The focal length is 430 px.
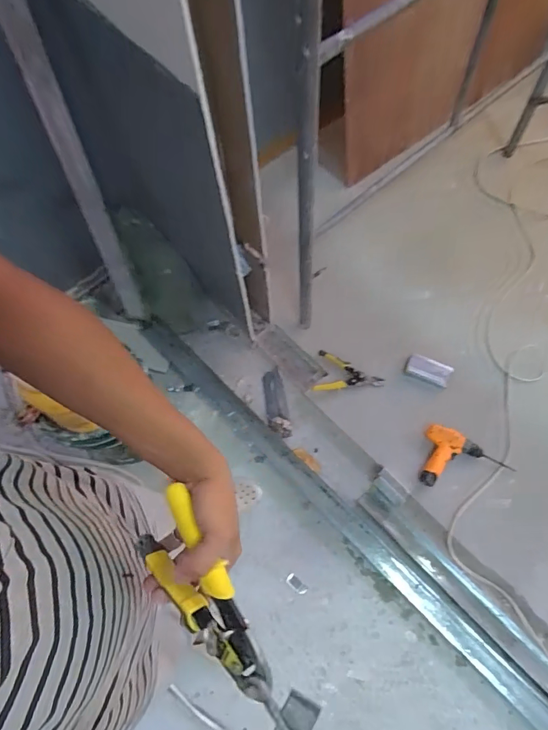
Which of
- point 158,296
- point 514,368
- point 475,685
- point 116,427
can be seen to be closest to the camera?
point 116,427

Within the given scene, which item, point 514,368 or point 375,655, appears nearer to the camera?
point 375,655

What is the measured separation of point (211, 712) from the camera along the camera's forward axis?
1042 mm

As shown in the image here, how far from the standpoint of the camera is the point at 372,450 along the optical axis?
1356 mm

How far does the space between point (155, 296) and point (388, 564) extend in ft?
4.037

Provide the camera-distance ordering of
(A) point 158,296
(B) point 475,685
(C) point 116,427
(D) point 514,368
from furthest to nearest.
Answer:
(A) point 158,296
(D) point 514,368
(B) point 475,685
(C) point 116,427

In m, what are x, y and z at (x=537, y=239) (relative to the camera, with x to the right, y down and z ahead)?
(1.091, -0.496, 1.780)

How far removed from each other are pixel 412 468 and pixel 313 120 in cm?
94.0

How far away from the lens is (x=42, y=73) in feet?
4.150

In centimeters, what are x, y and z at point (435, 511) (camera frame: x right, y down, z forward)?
(50.5, 46.0, 122.8)

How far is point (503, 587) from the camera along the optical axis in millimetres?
1135

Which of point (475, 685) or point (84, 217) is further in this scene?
point (84, 217)

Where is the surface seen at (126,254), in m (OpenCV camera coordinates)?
(-0.504, -0.360, 1.666)

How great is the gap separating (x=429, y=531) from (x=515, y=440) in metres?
0.424

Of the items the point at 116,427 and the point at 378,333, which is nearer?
the point at 116,427

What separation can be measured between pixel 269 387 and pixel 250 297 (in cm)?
30.2

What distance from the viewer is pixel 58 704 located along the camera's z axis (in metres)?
0.305

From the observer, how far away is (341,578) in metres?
1.183

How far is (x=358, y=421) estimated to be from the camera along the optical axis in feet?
4.609

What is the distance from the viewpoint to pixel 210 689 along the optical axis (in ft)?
3.488

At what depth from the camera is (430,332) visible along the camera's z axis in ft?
4.858

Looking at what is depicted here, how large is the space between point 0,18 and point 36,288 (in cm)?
111.8

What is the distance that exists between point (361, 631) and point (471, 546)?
427mm
